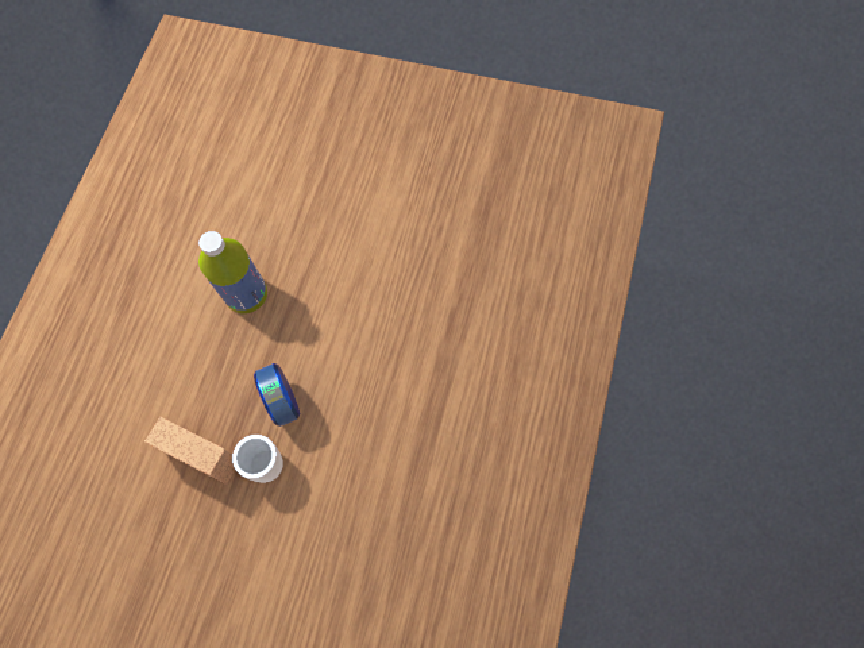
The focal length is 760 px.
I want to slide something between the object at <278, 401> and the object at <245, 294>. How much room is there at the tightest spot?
11.1 centimetres
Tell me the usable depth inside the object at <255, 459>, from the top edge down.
6.0 centimetres
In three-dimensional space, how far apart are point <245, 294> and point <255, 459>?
23.5 centimetres
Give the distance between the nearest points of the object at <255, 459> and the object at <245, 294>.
20.6 centimetres
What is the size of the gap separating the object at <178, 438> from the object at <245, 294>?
19.1 centimetres
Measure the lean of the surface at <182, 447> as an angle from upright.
90 deg
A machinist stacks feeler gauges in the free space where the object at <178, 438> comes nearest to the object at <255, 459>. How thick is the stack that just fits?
0.8 centimetres
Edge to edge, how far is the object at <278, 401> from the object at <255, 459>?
2.3 centimetres
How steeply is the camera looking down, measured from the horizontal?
69 deg
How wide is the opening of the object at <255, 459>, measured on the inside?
4.8 centimetres
